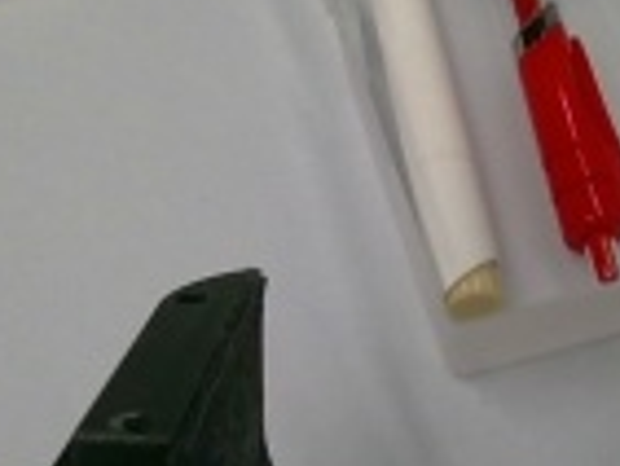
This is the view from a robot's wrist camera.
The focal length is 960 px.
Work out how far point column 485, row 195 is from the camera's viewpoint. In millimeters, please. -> In this image, the depth of point column 485, row 195 is roughly 183 mm.
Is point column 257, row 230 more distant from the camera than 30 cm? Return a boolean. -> false
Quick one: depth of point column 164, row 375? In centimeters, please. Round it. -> In this image, the depth of point column 164, row 375 is roughly 8 cm.
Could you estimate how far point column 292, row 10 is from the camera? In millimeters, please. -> From the lens, point column 292, row 10 is about 217 mm away.
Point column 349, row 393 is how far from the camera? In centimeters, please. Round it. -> The z-distance from the camera to point column 349, row 393 is 16 cm.
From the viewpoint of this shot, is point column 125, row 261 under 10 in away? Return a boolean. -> true
